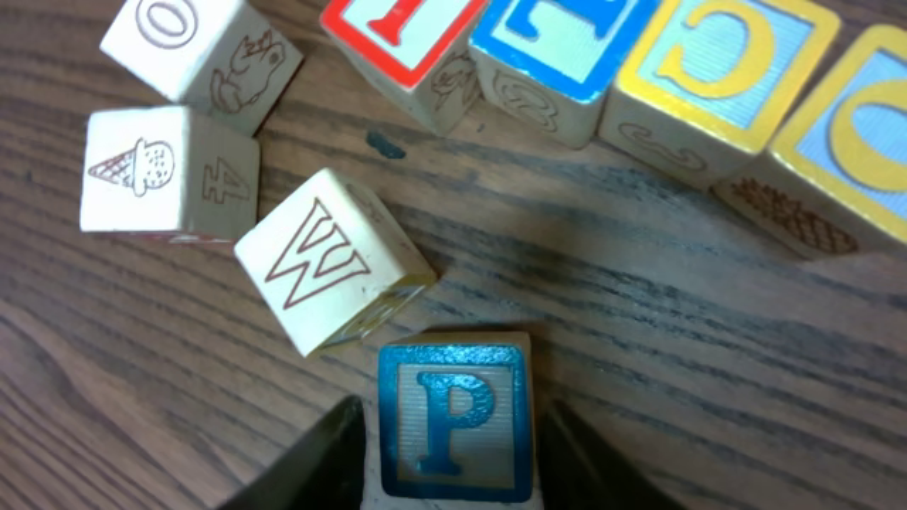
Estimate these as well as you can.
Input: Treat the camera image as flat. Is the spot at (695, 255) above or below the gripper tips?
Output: The spot at (695, 255) appears above the gripper tips in the camera image.
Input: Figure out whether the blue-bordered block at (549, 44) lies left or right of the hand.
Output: Should be right.
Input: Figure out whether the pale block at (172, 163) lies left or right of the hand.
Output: Should be left.
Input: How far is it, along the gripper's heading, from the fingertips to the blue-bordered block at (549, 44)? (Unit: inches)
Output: That'd be 1.1 inches.
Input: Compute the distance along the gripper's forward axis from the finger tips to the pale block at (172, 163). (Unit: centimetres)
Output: Approximately 3.5 centimetres.
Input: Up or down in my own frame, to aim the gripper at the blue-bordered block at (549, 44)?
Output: It's up in the gripper's frame.
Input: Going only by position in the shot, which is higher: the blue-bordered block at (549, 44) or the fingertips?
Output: In the shot, the blue-bordered block at (549, 44) appears higher than the fingertips.
